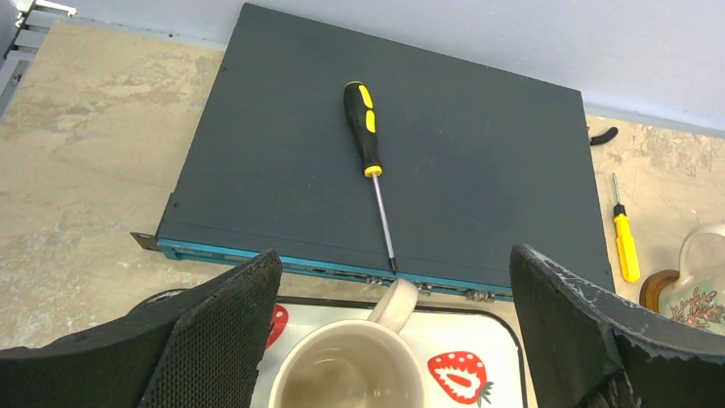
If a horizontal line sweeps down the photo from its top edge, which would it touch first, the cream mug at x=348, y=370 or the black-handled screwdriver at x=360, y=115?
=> the black-handled screwdriver
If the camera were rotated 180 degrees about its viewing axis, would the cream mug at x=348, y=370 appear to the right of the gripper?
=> yes
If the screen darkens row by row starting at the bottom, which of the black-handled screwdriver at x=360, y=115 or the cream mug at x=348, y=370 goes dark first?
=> the cream mug
